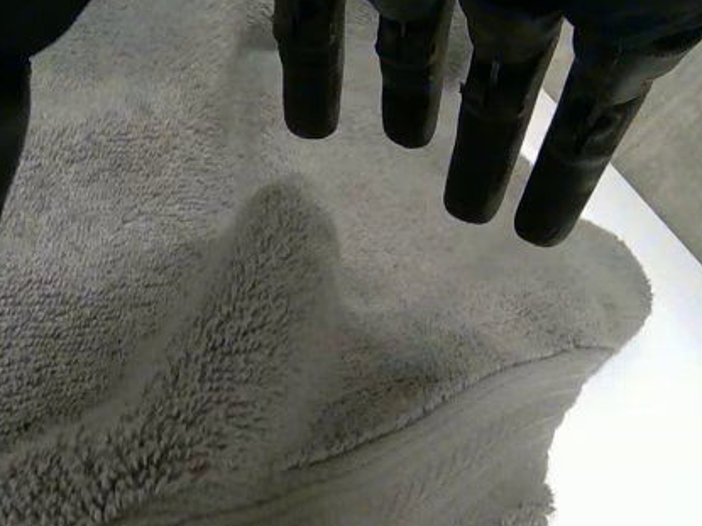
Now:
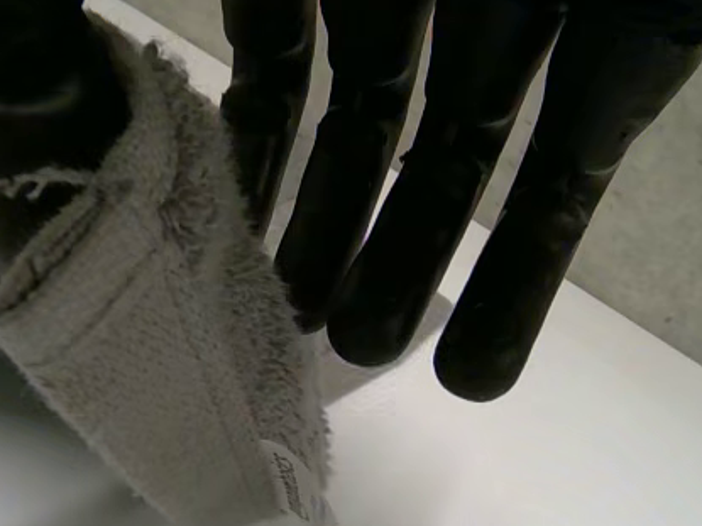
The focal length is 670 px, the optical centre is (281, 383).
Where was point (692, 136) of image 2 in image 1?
out of view
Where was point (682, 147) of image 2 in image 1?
out of view
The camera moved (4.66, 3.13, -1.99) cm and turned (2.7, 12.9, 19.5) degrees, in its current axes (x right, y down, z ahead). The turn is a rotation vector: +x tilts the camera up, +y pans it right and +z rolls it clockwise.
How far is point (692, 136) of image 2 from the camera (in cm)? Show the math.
Same point in image 1: out of view, so can't triangulate
Depth by eye ≈ 55.1 cm
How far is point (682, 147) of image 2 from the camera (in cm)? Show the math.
Same point in image 1: out of view, so can't triangulate
Depth by eye ≈ 55.7 cm
